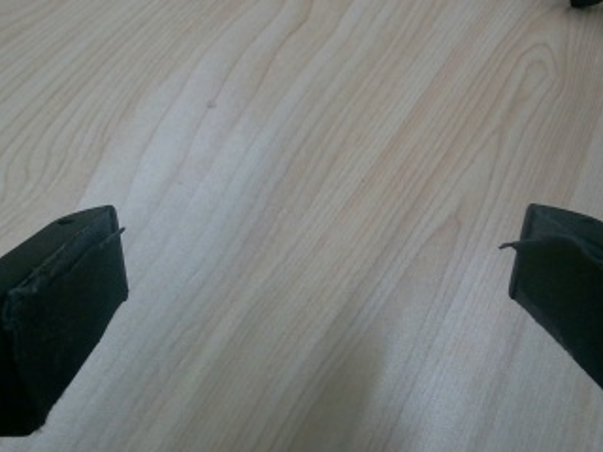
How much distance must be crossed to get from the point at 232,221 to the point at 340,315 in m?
0.05

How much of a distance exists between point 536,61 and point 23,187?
24.1 centimetres

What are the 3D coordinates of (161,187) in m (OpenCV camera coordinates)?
(-0.055, -0.015, 0.159)

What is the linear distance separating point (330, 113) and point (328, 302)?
0.09m

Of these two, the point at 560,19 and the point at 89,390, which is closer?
the point at 89,390

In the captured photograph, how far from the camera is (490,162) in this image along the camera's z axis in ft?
0.58

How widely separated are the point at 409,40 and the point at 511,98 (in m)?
0.06

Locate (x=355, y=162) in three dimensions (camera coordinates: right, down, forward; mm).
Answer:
(22, -26, 172)

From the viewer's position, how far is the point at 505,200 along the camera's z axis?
171 millimetres

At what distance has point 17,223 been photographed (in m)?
0.15

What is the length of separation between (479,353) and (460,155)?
0.08 m

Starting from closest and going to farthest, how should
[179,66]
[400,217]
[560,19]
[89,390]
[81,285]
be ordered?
1. [81,285]
2. [89,390]
3. [400,217]
4. [179,66]
5. [560,19]

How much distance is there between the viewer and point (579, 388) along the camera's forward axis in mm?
142

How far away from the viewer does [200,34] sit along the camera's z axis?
0.20m

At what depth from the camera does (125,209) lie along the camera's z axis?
15.4 centimetres

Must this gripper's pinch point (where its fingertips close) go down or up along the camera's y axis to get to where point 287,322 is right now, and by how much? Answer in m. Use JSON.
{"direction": "down", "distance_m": 0.032}

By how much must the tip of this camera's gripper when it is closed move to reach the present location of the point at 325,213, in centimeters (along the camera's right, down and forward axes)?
(0.3, -0.7, 4.9)

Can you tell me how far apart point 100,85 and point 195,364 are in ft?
0.42

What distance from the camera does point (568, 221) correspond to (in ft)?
0.26

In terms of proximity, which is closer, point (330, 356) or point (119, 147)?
point (330, 356)

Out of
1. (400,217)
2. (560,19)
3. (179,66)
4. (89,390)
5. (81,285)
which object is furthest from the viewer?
(560,19)

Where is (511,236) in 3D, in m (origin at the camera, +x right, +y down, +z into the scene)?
(0.083, 0.004, 0.164)

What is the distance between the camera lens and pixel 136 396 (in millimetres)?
127

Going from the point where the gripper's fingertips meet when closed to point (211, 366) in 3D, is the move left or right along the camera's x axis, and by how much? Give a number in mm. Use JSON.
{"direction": "left", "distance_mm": 36}

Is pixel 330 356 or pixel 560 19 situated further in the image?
pixel 560 19

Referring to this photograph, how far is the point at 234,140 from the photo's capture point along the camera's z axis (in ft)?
0.56

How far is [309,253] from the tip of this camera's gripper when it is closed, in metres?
0.04
